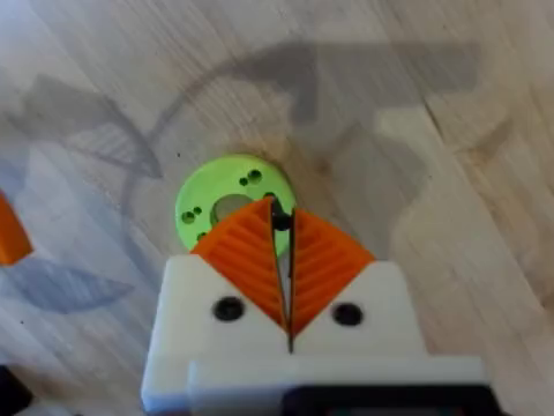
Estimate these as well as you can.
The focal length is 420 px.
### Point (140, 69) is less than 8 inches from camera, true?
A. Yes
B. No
B.

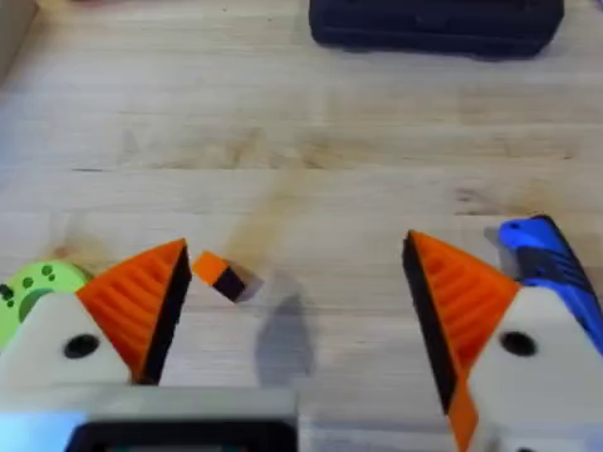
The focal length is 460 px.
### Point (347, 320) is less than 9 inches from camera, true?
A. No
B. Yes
A.

